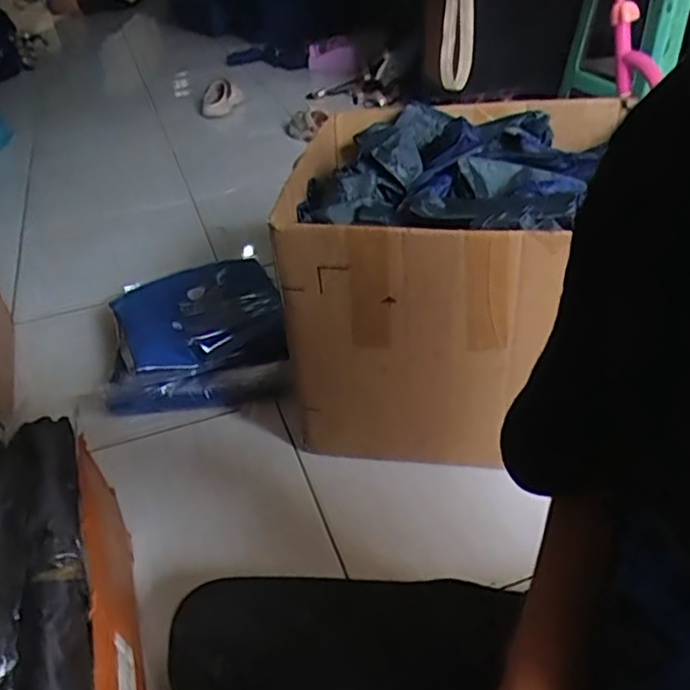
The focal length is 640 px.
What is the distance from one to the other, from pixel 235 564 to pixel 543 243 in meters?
0.489

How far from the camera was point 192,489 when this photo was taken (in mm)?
829

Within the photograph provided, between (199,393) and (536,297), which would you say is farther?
(199,393)

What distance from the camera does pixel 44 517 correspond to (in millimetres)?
520

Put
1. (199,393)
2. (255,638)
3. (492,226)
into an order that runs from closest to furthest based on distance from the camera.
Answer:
(255,638)
(492,226)
(199,393)

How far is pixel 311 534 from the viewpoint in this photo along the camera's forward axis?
0.755 metres

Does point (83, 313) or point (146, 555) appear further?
point (83, 313)

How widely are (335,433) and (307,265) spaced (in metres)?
0.252

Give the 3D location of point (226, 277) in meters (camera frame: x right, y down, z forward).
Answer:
(-0.200, -0.113, 1.069)

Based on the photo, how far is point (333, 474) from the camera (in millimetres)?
817

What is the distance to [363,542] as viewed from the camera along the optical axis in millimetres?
744

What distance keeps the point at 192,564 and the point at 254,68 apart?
84.73 inches

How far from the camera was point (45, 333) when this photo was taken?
1.123 meters

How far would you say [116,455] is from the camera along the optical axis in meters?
0.864

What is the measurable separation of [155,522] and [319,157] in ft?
1.697

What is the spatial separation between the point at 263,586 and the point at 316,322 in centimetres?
28.3

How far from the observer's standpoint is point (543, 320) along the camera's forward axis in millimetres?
654

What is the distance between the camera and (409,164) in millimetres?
758

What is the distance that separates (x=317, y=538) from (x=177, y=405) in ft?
1.014

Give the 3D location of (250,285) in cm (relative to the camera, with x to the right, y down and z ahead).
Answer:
(-15.6, -9.7, 104.6)

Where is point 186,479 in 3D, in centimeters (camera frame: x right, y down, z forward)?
(-21.0, 17.8, 84.1)

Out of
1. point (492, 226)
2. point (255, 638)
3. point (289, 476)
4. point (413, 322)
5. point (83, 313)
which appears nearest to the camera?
point (255, 638)

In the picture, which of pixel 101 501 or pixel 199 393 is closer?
pixel 101 501
